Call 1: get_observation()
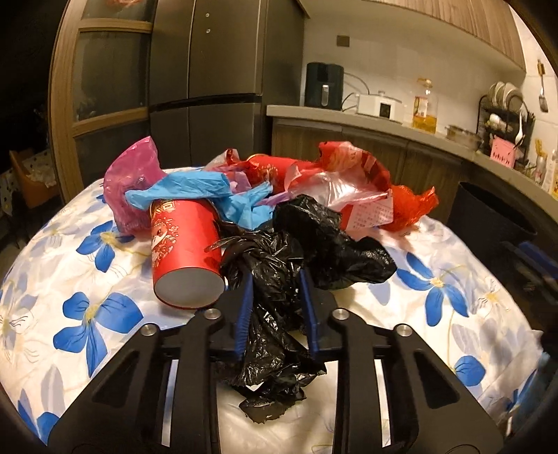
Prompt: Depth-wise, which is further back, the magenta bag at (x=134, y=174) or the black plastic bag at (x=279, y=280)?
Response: The magenta bag.

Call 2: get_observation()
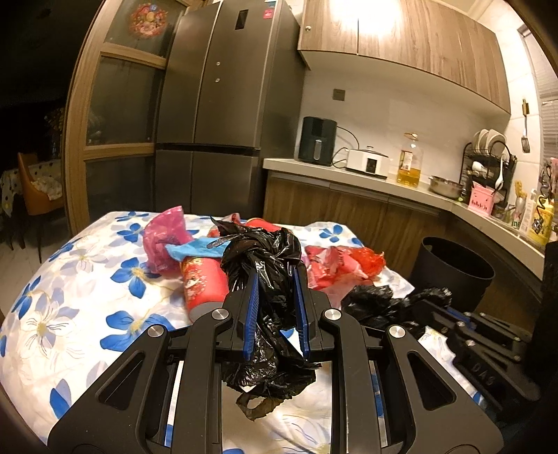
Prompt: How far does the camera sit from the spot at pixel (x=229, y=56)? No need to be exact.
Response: 81 cm.

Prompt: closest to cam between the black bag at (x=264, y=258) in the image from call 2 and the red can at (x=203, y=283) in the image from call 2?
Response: The black bag.

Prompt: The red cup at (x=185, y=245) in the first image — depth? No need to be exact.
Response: 13 cm.

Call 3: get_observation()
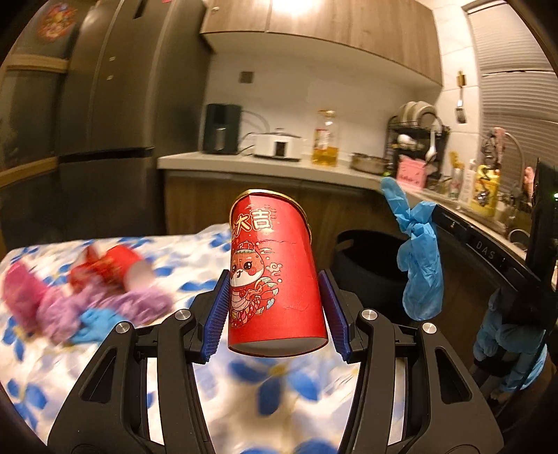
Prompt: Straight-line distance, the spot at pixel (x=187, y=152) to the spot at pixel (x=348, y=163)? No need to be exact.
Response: 104 cm.

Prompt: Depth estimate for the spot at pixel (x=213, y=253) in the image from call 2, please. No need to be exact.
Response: 26 cm.

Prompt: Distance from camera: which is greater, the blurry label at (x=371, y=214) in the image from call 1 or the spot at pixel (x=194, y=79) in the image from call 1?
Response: The spot at pixel (x=194, y=79) in the image from call 1.

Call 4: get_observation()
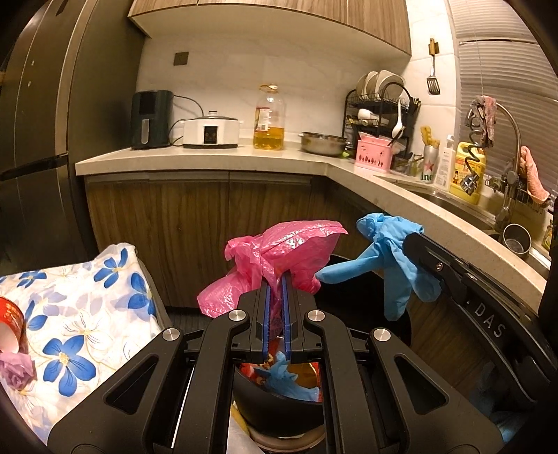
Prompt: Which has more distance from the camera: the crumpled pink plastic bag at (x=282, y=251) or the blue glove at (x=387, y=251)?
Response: The blue glove.

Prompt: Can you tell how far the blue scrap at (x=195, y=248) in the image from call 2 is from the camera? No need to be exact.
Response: 26 cm.

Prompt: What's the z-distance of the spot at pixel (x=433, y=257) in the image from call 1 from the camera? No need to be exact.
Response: 22 cm.

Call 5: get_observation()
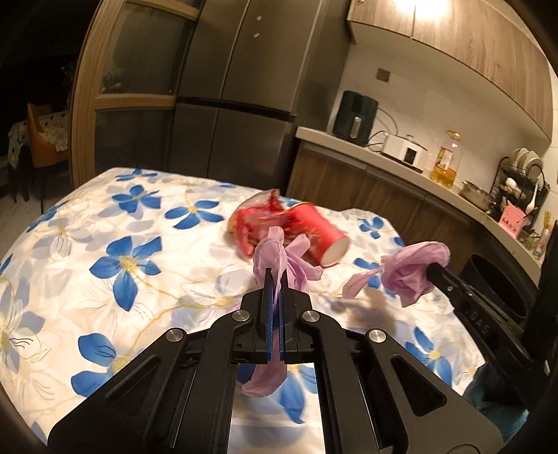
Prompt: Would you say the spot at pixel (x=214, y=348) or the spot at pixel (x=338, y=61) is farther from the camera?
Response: The spot at pixel (x=338, y=61).

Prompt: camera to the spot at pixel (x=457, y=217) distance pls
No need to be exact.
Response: 70 cm.

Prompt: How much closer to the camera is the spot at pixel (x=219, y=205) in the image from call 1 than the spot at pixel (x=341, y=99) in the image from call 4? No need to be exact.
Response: 97 cm.

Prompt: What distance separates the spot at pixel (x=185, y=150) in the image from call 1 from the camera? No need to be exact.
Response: 99 cm.

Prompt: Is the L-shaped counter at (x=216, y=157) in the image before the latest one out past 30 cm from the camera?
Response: Yes.

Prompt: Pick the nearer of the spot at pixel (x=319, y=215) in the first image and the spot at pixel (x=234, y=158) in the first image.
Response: The spot at pixel (x=319, y=215) in the first image.

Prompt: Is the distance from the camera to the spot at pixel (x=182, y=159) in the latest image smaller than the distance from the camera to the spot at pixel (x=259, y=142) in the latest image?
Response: No.

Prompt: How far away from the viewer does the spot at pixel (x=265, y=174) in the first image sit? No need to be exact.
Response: 28 cm.

